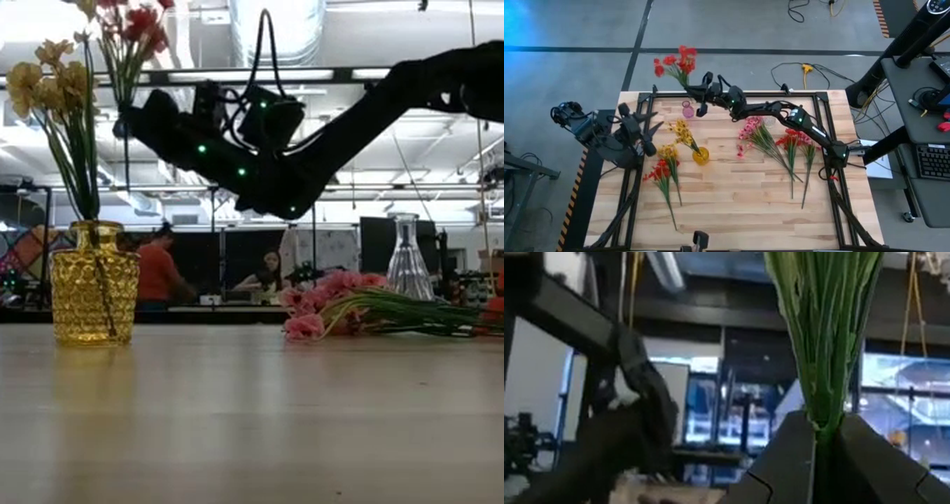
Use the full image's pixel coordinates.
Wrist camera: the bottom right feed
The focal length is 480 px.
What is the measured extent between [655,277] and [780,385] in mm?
1574

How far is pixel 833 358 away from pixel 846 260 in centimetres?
2.1

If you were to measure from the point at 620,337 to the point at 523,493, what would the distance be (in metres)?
0.16

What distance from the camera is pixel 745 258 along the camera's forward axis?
13.983 ft

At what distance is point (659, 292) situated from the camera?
456.3 cm

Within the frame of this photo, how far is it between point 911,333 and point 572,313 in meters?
4.41

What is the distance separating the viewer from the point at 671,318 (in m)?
4.54

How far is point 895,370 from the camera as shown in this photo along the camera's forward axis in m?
4.39

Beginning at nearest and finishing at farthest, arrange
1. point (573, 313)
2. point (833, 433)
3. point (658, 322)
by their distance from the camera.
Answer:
point (833, 433) → point (573, 313) → point (658, 322)

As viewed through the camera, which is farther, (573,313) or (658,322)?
(658,322)

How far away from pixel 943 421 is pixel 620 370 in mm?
4385

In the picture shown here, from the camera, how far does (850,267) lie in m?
0.10

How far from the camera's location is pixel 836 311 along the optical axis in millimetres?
96

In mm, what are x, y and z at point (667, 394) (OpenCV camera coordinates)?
(-60, 17, 510)

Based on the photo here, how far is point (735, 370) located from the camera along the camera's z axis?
14.629 feet

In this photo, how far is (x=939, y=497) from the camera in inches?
2.54

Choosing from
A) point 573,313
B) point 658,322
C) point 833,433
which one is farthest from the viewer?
point 658,322

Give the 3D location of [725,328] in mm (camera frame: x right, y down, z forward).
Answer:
(2, -467, 4509)

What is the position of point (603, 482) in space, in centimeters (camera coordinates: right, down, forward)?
(-11.2, 9.7, 46.5)

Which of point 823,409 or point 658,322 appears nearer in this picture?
point 823,409

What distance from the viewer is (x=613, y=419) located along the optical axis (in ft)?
1.63

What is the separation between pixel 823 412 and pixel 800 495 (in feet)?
0.11

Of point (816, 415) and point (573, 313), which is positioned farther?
point (573, 313)
